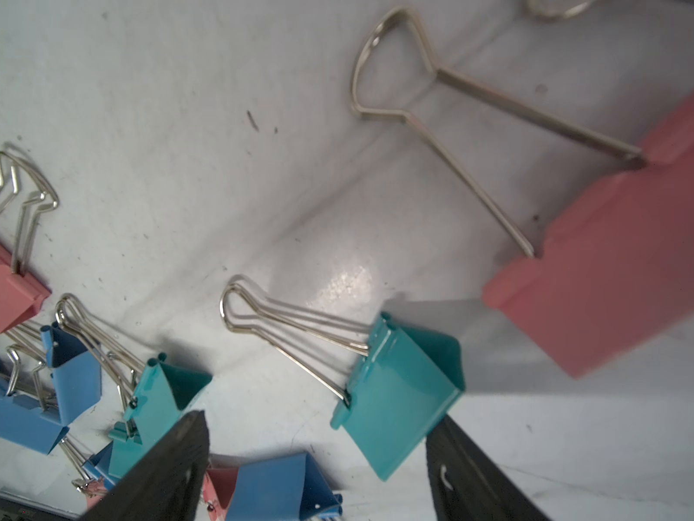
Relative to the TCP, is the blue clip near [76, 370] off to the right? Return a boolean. false
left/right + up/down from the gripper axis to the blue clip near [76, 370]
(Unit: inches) The gripper should go 4.7 inches left and 0.8 inches down.
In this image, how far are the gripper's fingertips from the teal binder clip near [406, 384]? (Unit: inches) 1.3 inches in a straight line.
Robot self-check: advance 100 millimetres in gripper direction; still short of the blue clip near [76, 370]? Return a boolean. false
